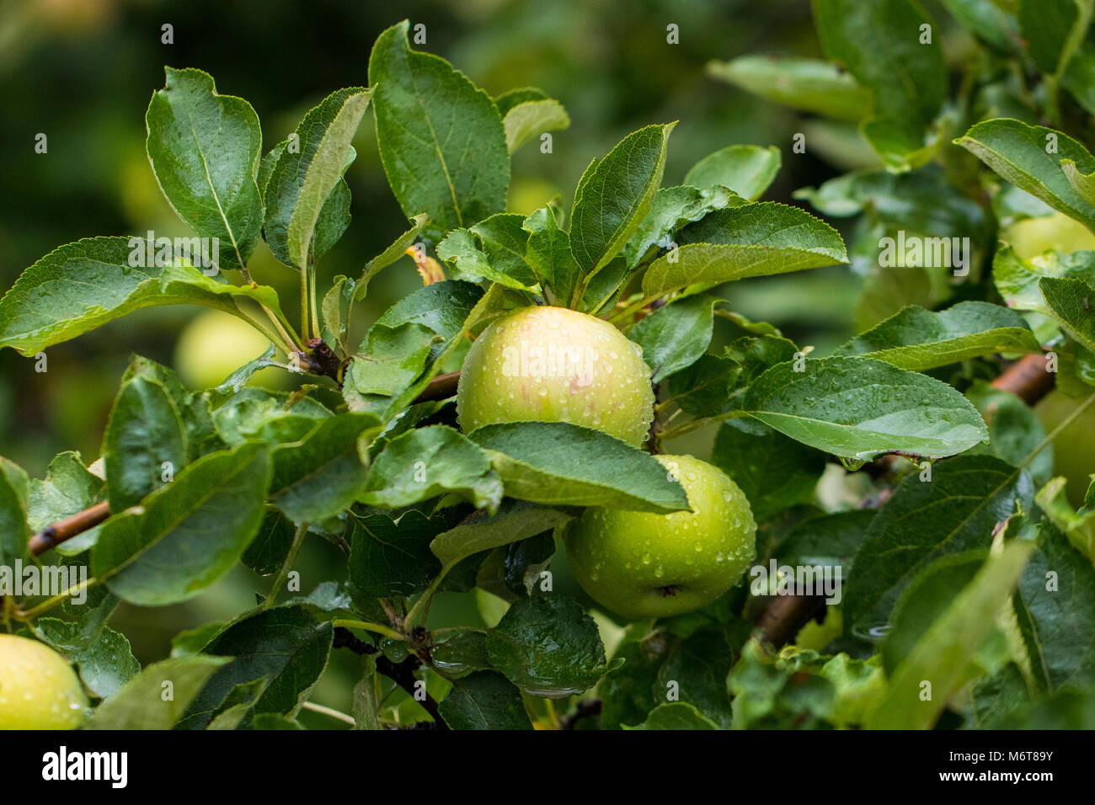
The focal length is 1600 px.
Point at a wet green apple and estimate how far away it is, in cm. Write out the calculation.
Pixel: (666, 547)
Edges: (579, 581), (751, 513)
Apparent size = sqrt((751 - 579)^2 + (581 - 513)^2) = 185 px
Actual size ≈ 6.8 cm
Depth = focal length * actual size / apparent size = 1600 * 6.8 / 185 = 58.8 cm
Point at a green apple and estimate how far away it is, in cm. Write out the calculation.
Pixel: (555, 375)
Edges: (463, 366), (649, 386)
Apparent size = sqrt((649 - 463)^2 + (386 - 366)^2) = 187 px
Actual size ≈ 6.5 cm
Depth = focal length * actual size / apparent size = 1600 * 6.5 / 187 = 55.6 cm
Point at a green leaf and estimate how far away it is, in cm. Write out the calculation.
Pixel: (864, 410)
Edges: (745, 394), (986, 429)
Apparent size = sqrt((986 - 745)^2 + (429 - 394)^2) = 244 px
Actual size ≈ 8.7 cm
Depth = focal length * actual size / apparent size = 1600 * 8.7 / 244 = 57.0 cm
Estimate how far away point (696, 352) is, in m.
0.60
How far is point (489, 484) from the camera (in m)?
0.50
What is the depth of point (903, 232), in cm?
79.9
